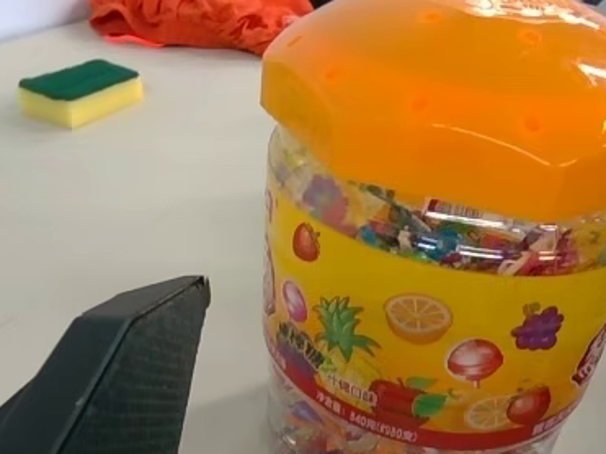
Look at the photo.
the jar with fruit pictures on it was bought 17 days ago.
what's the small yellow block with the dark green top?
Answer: it's a kitchen scrubbing sponge.
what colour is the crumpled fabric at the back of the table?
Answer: it's a bright orange-red.
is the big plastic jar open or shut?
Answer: shut, lid on
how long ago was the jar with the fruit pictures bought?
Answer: 17 days ago
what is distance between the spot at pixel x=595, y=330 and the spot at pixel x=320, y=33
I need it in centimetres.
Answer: 11.4 cm.
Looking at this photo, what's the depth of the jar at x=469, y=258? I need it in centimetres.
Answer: 15.6 cm.
